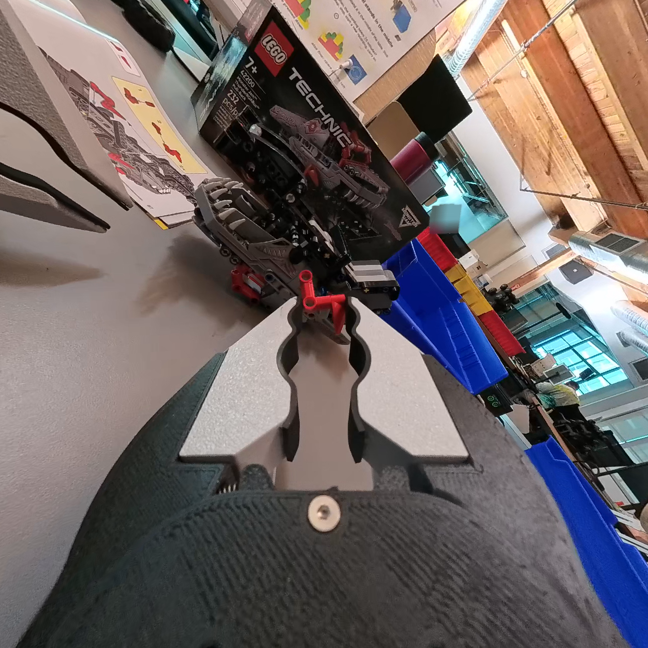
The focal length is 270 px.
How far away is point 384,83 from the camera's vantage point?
39.1cm

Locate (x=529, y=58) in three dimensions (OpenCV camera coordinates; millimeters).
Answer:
(2885, -3740, 3825)

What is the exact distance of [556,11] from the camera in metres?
3.399

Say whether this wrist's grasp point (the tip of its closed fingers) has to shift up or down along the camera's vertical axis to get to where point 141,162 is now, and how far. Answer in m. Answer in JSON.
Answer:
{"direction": "up", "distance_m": 0.112}

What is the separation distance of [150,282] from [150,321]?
28 mm

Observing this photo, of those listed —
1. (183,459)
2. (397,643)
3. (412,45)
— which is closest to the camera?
(397,643)

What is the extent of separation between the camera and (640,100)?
2.965 m

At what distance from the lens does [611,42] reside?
2821 millimetres

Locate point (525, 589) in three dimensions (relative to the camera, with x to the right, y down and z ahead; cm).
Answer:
(3.1, 4.0, 4.1)

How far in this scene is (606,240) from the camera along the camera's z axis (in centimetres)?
435.7

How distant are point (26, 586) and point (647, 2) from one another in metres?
5.081

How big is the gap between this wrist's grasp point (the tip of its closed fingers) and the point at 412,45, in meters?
0.464

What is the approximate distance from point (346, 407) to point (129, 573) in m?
0.201

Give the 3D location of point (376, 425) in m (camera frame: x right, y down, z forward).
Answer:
(0.013, 0.026, 0.070)

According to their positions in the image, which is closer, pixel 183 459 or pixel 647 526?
pixel 183 459

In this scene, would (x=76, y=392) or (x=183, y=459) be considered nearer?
(x=183, y=459)

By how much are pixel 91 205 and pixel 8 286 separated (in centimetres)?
7.3

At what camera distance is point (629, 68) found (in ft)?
9.430

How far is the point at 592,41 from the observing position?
2.856 m

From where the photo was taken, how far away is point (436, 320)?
0.592 m

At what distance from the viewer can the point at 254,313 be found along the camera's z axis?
0.696ft

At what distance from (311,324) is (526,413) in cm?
329.4

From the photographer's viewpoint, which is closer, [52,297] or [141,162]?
[52,297]

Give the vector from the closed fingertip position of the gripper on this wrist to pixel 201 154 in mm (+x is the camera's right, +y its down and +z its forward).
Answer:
(-132, -170, 142)

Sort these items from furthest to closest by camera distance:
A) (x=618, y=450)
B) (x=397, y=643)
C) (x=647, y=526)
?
1. (x=618, y=450)
2. (x=647, y=526)
3. (x=397, y=643)

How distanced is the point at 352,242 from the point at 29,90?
0.300 meters

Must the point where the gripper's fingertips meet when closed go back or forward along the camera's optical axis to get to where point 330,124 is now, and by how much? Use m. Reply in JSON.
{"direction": "forward", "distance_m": 0.139}
